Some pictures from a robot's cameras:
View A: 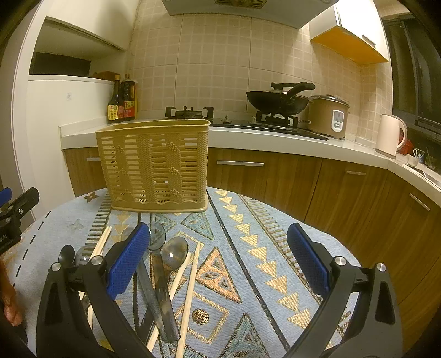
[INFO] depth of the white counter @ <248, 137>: 46.9 centimeters
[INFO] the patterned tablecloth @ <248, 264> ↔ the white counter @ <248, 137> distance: 36.1 centimeters
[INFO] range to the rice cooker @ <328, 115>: 76.1 centimeters
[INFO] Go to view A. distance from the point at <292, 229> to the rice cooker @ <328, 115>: 94.9 centimeters
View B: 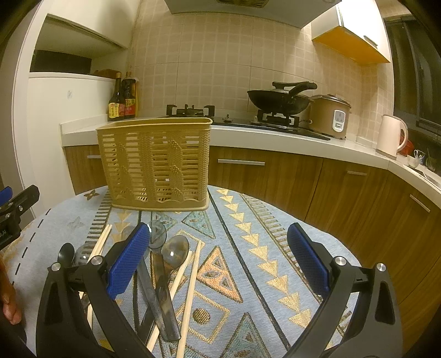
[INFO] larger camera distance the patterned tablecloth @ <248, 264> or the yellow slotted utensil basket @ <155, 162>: The yellow slotted utensil basket
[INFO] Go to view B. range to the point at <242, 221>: 26.6 centimeters
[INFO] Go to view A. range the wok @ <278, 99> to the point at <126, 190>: 65.2 centimeters
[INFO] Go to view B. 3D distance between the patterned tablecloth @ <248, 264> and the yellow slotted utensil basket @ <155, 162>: 19.0 centimeters
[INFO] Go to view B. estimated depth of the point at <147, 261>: 18.0 centimeters
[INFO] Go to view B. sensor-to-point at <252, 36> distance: 77.8 centimeters
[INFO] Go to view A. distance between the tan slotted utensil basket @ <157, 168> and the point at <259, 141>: 32.5 centimeters
